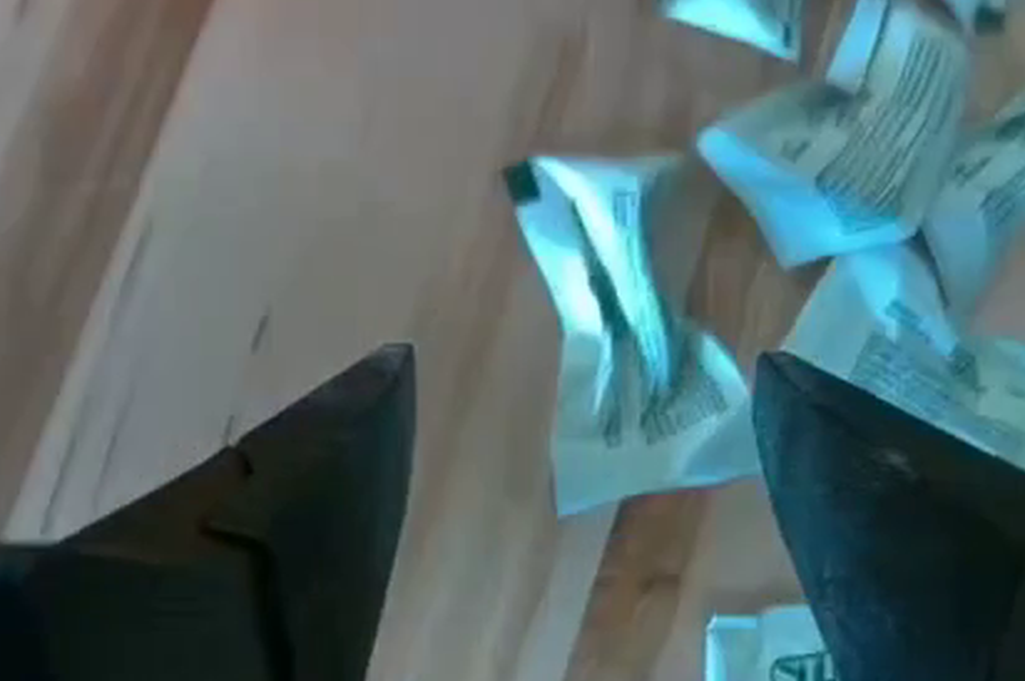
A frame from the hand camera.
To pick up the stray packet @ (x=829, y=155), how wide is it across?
2.9 centimetres

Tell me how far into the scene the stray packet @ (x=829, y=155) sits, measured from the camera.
13.1 centimetres

